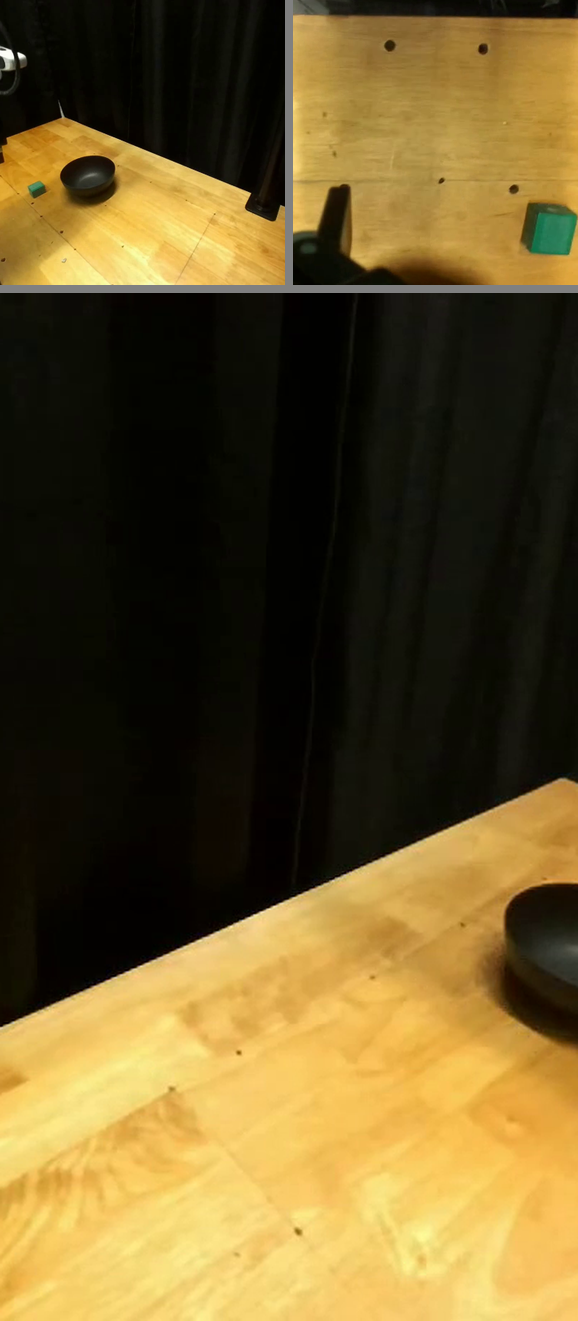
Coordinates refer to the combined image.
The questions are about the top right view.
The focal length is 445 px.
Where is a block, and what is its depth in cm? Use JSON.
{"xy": [552, 230], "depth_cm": 40.2}
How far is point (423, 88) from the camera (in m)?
0.39
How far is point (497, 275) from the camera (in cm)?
43.1
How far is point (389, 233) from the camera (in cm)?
41.9
